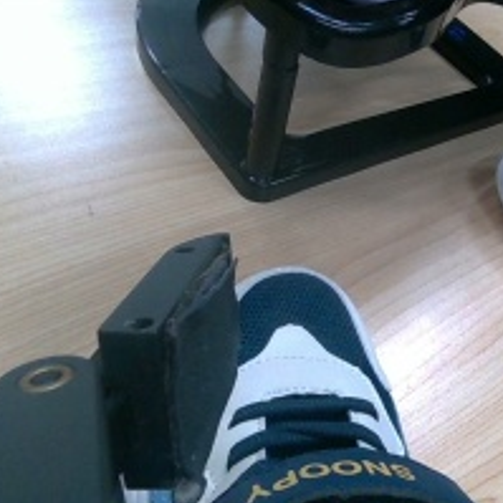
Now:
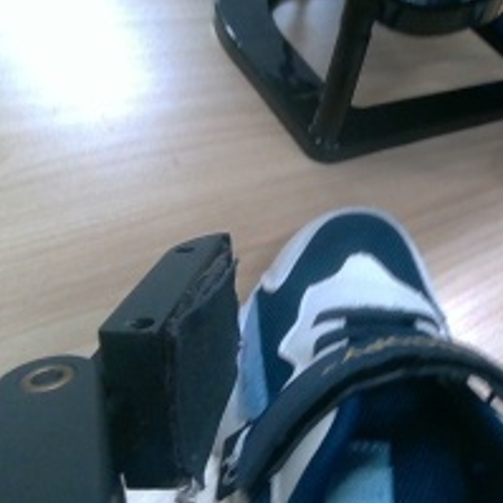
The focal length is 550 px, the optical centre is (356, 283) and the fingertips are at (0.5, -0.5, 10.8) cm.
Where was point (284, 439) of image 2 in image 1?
out of view
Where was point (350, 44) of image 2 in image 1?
[275, 77]
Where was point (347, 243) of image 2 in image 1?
[276, 312]
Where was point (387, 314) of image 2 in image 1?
[318, 402]
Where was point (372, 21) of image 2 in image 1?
[298, 53]
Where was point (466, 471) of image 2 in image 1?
out of view
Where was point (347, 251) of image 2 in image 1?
[275, 322]
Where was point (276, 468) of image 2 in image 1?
out of view
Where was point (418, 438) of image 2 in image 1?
out of view
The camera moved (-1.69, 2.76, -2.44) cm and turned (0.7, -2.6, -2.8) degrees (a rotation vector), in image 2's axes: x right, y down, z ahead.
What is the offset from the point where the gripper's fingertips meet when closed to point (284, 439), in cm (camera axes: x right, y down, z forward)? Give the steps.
Match in image 1: out of view, so can't triangulate
Depth by eye ≈ 13.4 cm
Right of the camera = (x − centre x) × depth / focal length = (284 − 356) × 13.4 / 550 = -1.8 cm
Down from the camera = (y − centre y) × depth / focal length = (439 − 283) × 13.4 / 550 = 3.8 cm
From the fingertips = (right, down, depth) − fingertips = (-1.8, 3.8, 13.4) − (0.5, -0.5, 10.8) = (-2.3, 4.3, 2.6) cm
Between the fingers? no
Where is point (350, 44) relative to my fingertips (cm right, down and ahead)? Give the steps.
Match in image 1: (275, 77)
Lens distortion: small
With the camera's turn undone = (275, 77) rotated by (-0.7, 2.6, 2.8) degrees = (311, 83)
Disparity in x = 311 − 350 = -39 px
Pixels from centre = 311 − 356 = -45 px
Depth = (focal length × move right − pixels from centre × move ahead) / disparity = (550 × (-1.69) − (-45) × (-2.44)) / (-39) = (-929.5 − 109.8) / (-39) = -1039.3 / (-39) = 26.6 cm
Right of the camera = (x − centre x) × depth / focal length = (350 − 356) × 26.6 / 550 = -0.3 cm
Down from the camera = (y − centre y) × depth / focal length = (44 − 283) × 26.6 / 550 = -11.6 cm
From the fingertips = (right, down, depth) − fingertips = (-0.3, -11.6, 26.6) − (0.5, -0.5, 10.8) = (-0.8, -11.1, 15.8) cm
Between the fingers? no
